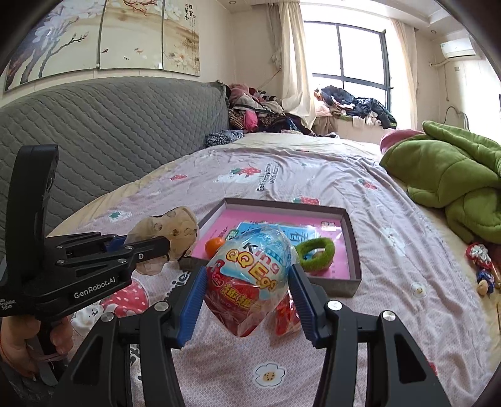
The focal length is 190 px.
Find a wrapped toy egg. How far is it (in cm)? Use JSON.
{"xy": [250, 275], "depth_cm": 10.5}
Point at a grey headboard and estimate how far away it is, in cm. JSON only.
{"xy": [109, 137], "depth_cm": 63.9}
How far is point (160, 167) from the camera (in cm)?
92.0
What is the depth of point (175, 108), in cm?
104.6
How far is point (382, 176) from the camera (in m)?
0.594
